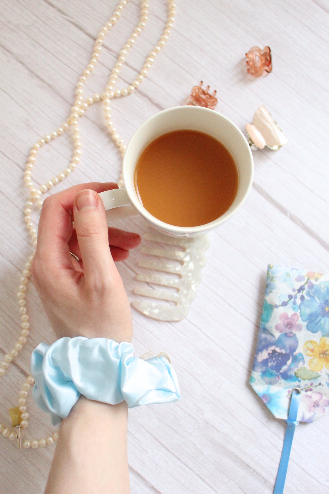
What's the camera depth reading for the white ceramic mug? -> About 30.5 centimetres
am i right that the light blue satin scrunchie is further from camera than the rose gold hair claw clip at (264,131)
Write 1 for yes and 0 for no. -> 0
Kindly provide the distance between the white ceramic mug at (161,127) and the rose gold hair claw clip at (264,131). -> About 11.9 centimetres
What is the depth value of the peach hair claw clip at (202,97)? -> About 38.1 centimetres
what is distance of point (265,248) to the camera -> About 38.3 centimetres
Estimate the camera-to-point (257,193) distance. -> About 38.6 centimetres
